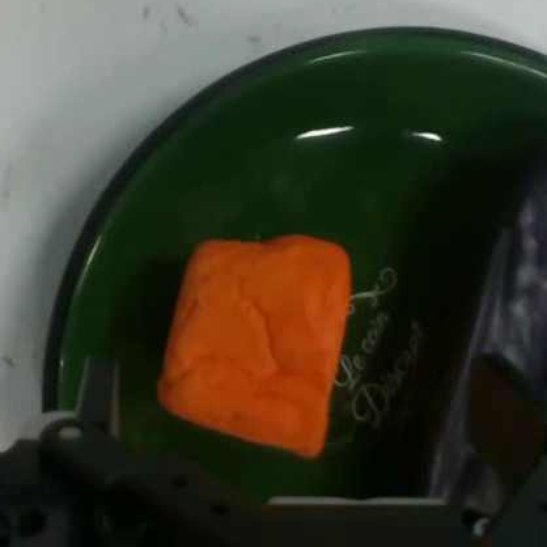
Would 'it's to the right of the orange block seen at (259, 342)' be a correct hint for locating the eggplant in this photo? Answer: Yes
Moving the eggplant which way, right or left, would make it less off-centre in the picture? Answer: Left
